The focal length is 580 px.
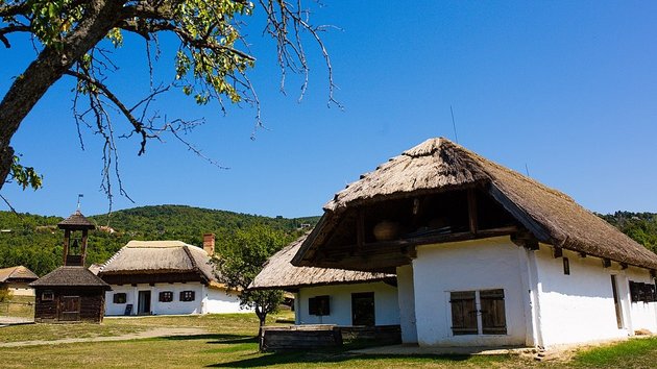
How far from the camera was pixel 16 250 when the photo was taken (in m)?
69.9

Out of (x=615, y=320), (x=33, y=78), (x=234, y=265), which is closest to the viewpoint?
(x=33, y=78)

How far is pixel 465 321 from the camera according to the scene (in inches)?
511

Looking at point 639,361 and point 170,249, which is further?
point 170,249

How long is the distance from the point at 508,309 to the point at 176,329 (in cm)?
2113

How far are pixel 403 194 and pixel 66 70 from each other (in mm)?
8765

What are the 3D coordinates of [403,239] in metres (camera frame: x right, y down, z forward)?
(1.77, 1.30, 13.80)

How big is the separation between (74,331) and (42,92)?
83.8 ft

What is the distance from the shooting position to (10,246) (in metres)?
74.2

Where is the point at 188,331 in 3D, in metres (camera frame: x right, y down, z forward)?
(-6.78, 7.14, 28.14)

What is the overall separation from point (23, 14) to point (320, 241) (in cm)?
1047

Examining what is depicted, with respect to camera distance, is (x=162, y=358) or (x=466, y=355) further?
(x=162, y=358)

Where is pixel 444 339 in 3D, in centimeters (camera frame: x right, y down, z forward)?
(265, 353, 1325)

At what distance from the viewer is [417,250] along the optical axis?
13.8 metres

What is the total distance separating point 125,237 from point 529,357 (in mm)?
70407

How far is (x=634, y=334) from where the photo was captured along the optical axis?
58.5 ft

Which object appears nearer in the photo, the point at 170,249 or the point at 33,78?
the point at 33,78

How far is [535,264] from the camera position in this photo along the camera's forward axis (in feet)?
40.5

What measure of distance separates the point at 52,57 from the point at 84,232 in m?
31.7

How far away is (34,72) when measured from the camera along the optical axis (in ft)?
16.1

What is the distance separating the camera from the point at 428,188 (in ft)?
41.1

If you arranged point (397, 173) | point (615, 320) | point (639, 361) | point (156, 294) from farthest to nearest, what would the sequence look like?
1. point (156, 294)
2. point (615, 320)
3. point (397, 173)
4. point (639, 361)

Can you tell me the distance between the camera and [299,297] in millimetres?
23547
